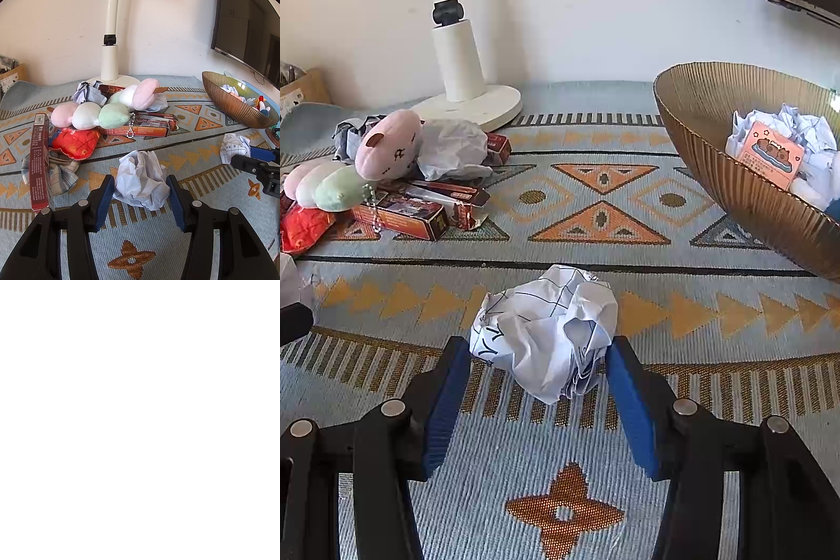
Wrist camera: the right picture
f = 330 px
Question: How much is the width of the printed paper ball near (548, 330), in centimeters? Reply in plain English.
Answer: The true width of the printed paper ball near (548, 330) is 4.8 centimeters.

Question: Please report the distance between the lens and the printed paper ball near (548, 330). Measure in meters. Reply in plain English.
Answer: The distance between the lens and the printed paper ball near (548, 330) is 0.110 meters.

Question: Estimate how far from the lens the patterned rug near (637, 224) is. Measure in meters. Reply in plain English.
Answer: Seen from the camera, the patterned rug near (637, 224) lies at a depth of 0.201 meters.

